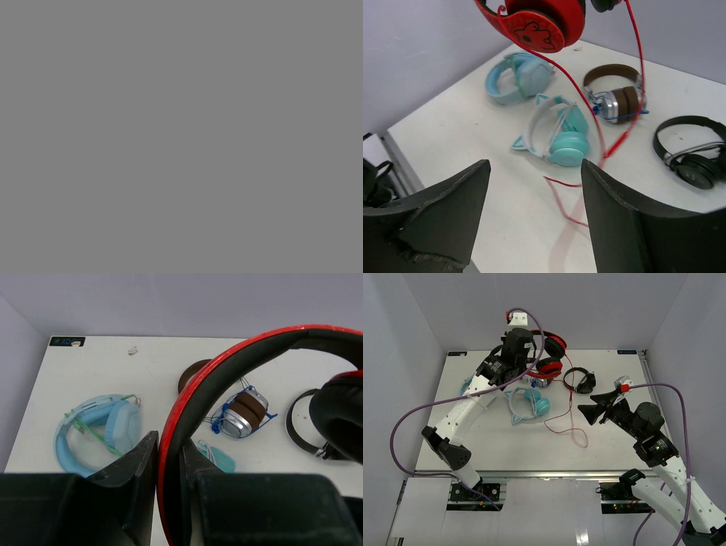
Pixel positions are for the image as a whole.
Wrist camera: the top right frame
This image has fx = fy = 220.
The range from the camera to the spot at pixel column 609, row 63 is 70.1 centimetres.
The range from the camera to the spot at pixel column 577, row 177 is 48.4 centimetres.
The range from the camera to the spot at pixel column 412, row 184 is 58.5 centimetres.
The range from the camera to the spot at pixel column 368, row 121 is 69.9 centimetres.
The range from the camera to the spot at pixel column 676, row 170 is 42.2 centimetres.
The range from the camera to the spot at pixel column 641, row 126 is 53.1 centimetres.
